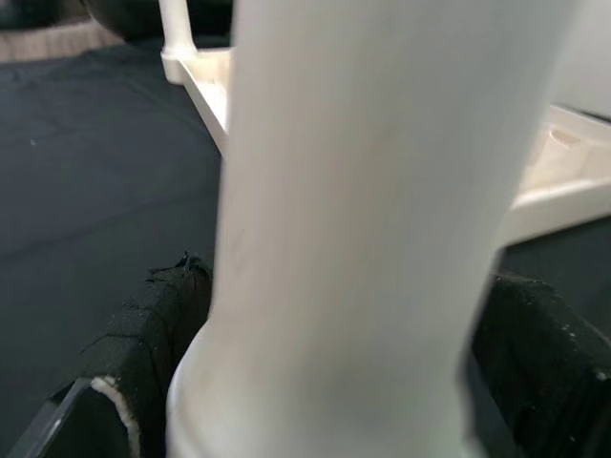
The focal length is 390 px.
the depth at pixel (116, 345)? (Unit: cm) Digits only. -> 6.3
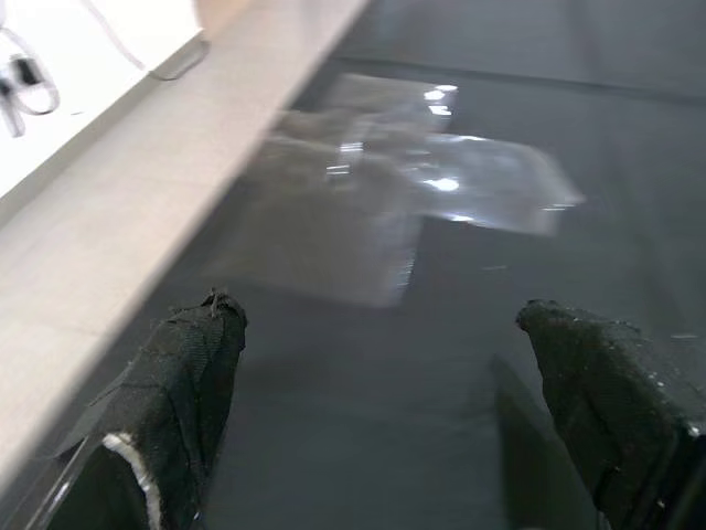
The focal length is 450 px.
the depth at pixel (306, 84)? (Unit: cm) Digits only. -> 27.1
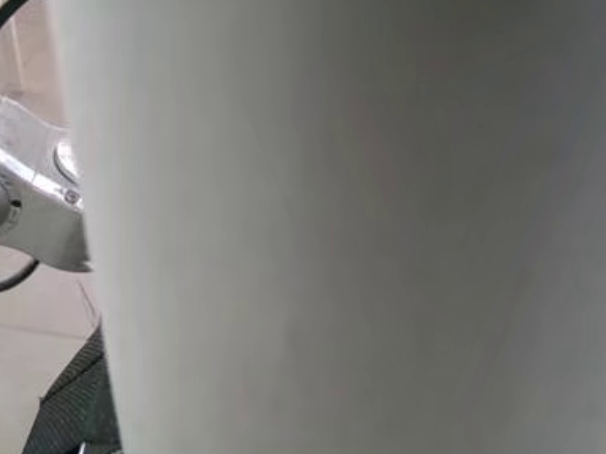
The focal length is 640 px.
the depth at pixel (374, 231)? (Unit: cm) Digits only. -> 4.5
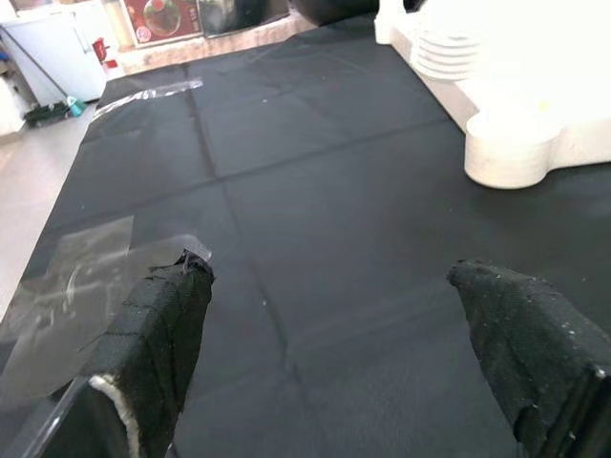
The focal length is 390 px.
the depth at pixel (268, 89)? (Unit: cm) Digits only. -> 53.5
